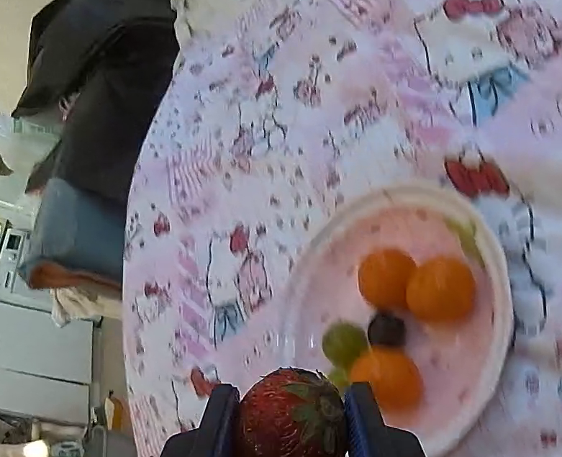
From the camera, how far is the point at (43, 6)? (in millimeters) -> 1303 millimeters
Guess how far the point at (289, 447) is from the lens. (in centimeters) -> 9.6 centimeters
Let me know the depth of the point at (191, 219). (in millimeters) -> 553 millimeters
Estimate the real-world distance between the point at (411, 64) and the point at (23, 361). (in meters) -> 2.673 meters
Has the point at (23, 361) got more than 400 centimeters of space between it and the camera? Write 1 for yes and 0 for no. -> 0
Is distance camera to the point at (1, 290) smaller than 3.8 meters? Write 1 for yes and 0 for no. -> 1
